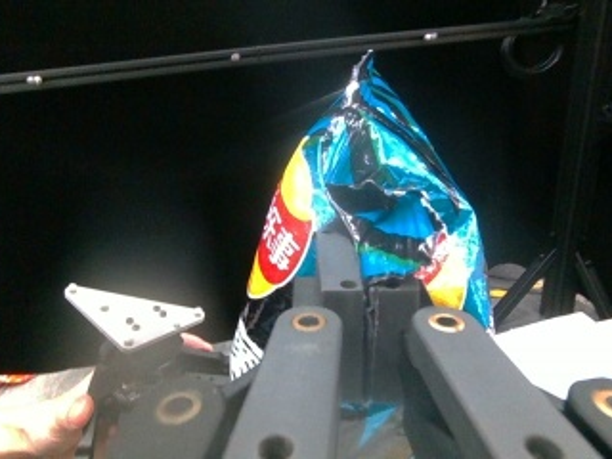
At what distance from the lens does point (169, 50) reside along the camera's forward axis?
1055mm

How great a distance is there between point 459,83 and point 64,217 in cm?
122.4

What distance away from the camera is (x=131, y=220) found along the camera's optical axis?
115.9 cm

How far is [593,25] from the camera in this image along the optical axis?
113.6cm

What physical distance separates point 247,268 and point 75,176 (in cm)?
53.6

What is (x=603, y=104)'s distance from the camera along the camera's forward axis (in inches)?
46.94

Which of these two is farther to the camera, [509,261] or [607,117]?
[509,261]

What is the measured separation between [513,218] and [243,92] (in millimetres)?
1091

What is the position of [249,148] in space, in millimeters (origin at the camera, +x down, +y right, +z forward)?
(-230, -159, 1180)

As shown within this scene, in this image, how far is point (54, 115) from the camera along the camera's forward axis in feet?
3.369

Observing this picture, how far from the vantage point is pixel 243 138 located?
3.830 ft

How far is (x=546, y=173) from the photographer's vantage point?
4.626 feet

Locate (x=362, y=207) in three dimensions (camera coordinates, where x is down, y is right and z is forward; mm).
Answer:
(-5, 13, 99)

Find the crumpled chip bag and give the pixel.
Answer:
(370, 182)

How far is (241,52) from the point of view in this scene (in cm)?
107.4

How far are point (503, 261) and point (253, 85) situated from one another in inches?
45.76

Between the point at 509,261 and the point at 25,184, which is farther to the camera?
the point at 509,261
